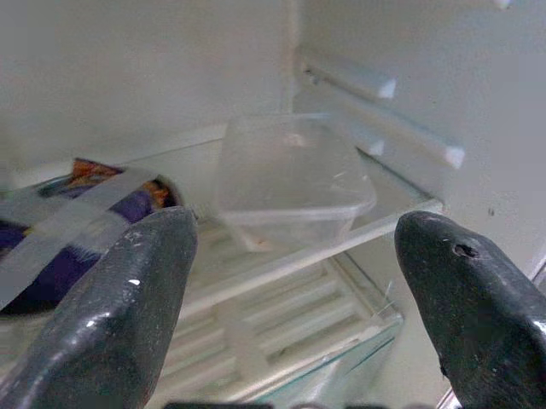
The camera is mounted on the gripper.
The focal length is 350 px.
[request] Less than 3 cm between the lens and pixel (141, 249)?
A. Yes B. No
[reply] B
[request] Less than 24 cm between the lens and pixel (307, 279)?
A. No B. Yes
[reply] A
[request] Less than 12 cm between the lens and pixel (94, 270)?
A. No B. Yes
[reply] B
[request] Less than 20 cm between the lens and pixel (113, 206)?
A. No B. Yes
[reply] A
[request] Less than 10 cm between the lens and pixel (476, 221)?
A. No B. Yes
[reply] A
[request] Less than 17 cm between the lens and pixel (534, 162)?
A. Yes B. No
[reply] B
